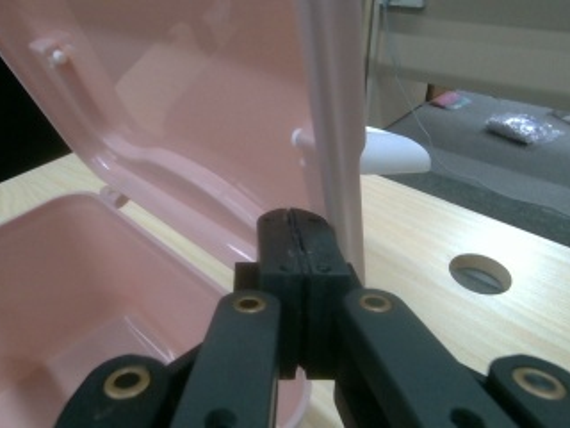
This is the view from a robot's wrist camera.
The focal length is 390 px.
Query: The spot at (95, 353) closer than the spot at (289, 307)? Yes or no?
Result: no
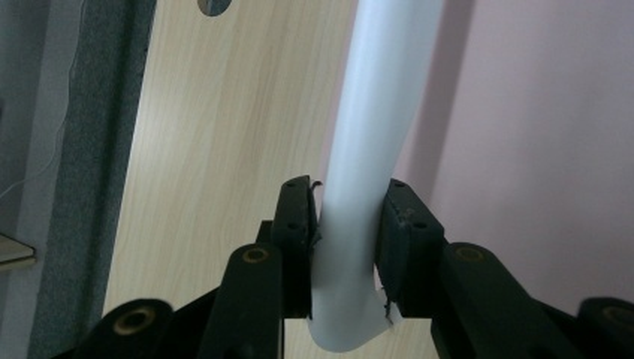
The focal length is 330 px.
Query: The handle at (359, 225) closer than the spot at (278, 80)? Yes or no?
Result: yes
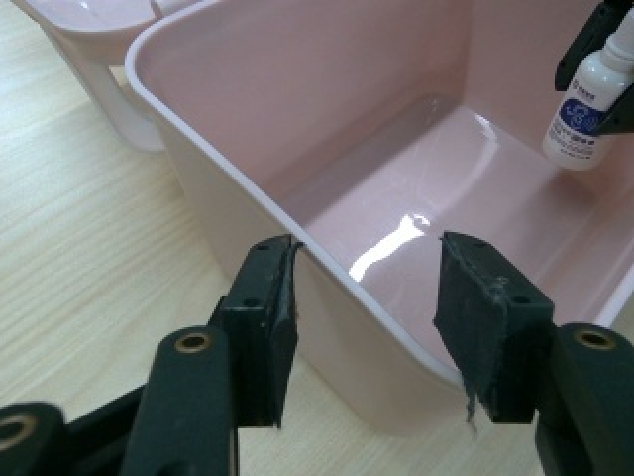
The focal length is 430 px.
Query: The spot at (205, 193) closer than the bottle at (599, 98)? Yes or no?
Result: yes
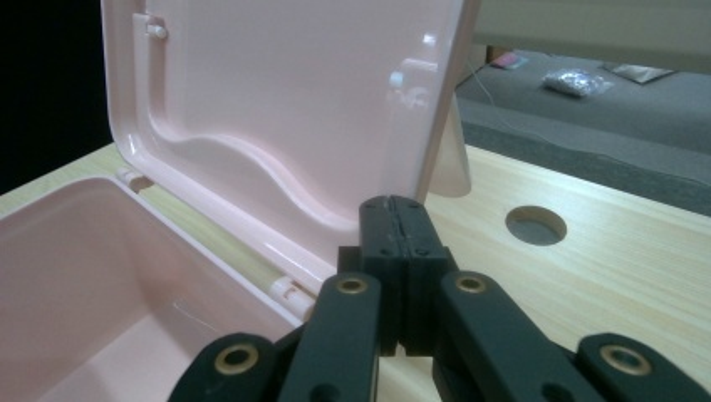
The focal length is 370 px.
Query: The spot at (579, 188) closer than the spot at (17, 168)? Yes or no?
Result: yes
